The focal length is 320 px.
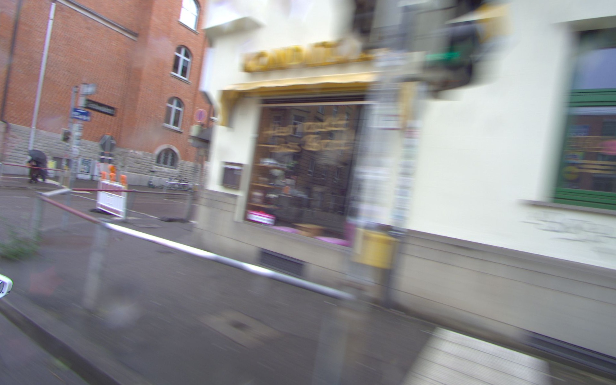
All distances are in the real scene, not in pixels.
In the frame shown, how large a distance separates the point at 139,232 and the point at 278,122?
14.2 feet

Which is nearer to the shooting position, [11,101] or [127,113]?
[11,101]

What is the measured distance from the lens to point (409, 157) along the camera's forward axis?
4132mm

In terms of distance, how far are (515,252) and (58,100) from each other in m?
27.4

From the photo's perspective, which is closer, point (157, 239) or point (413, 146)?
point (413, 146)

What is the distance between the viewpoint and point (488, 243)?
12.1 ft

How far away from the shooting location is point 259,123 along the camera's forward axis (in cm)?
583

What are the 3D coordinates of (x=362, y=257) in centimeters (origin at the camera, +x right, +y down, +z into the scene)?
(74, 75, 438)

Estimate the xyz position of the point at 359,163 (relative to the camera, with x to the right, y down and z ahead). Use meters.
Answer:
(0.77, -0.56, 4.90)

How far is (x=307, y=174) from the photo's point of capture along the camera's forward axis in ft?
36.4

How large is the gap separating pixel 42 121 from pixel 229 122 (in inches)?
878

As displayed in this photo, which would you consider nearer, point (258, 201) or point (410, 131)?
point (410, 131)

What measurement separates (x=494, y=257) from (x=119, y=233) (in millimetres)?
7334

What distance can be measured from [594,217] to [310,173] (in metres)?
8.50

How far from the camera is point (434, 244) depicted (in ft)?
12.8

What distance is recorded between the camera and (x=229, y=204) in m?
5.94

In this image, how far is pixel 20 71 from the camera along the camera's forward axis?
19729 millimetres

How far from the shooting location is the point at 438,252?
12.7 ft

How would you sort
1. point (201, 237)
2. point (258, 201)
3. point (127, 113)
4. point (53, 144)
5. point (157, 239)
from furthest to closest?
point (127, 113)
point (53, 144)
point (157, 239)
point (201, 237)
point (258, 201)

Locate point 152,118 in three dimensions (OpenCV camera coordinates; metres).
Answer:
(-12.46, -6.34, 25.19)

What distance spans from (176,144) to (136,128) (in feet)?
11.7

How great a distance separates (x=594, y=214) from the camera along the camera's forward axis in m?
3.16

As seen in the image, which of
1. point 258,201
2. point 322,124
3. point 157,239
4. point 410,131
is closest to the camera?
point 410,131
